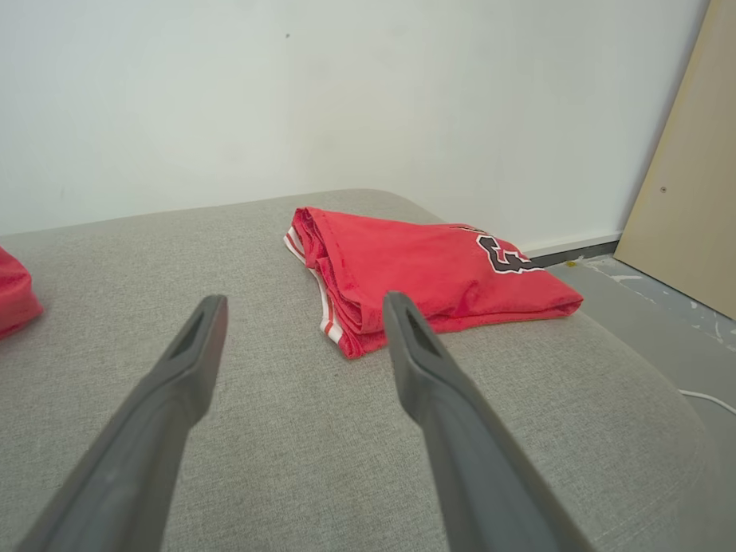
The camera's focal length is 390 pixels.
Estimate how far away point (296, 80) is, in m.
0.626
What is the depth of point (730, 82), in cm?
73.7
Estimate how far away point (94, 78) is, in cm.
54.6
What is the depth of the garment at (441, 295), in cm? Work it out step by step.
Real span: about 21.1 cm
Opposite edges: (317, 281), (574, 311)
Span in pixels = sqrt((574 - 317)^2 + (311 - 281)^2) = 259 px
Depth = focal length * real span / span in pixels = 390 * 21.1 / 259 = 31.8 cm
